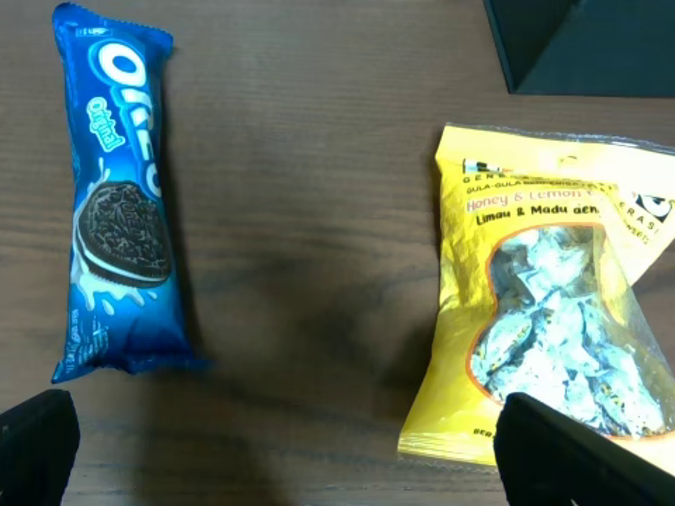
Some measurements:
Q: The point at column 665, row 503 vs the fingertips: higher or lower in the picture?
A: lower
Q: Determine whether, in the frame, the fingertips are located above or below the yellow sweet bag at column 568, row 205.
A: below
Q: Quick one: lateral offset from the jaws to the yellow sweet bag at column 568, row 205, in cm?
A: 11.4 centimetres right
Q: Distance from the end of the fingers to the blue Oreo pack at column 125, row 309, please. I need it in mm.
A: 88 millimetres
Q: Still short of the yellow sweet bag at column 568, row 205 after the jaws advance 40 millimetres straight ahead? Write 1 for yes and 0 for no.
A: 1
